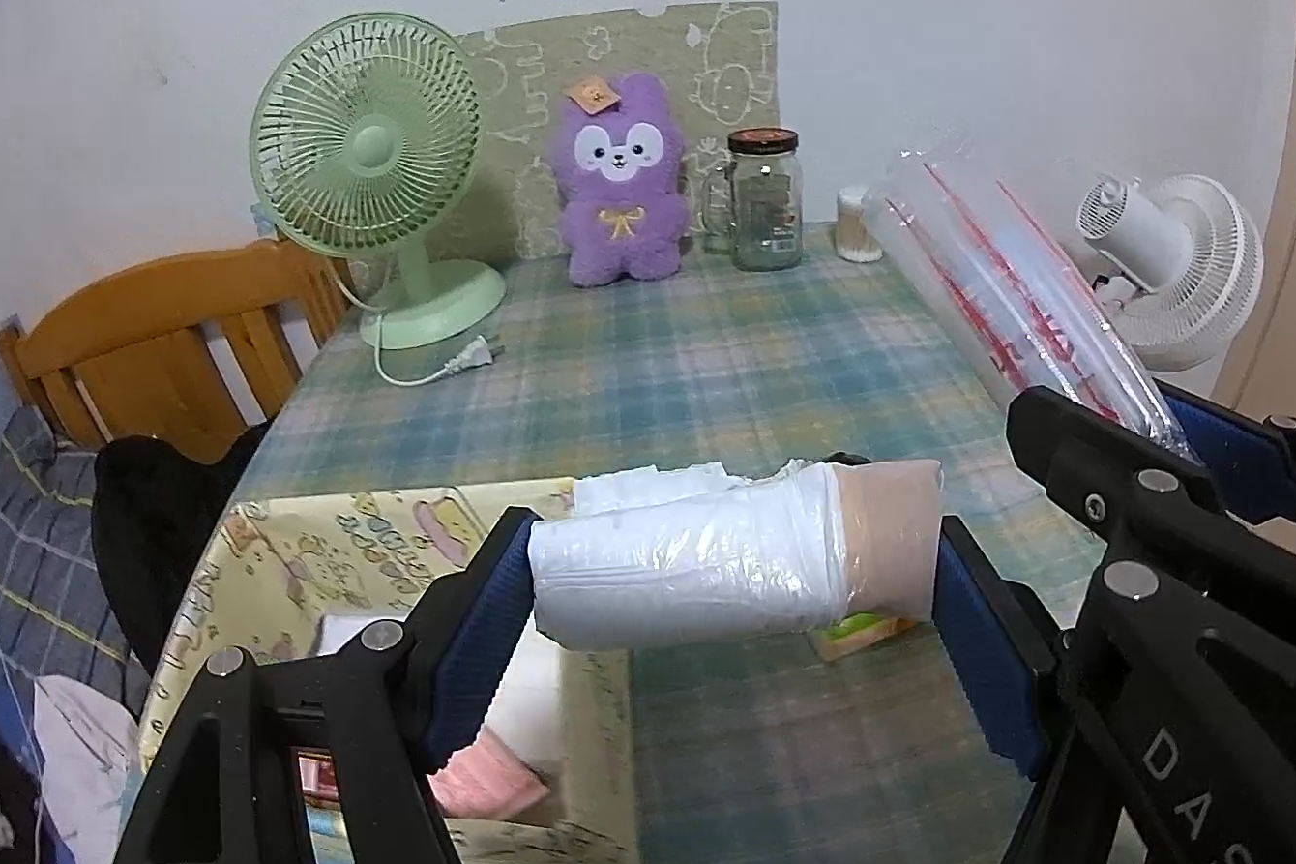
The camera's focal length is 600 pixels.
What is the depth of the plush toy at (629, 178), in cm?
62.0
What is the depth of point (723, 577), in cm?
9.7
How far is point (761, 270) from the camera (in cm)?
62.1
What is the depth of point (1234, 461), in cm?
8.6
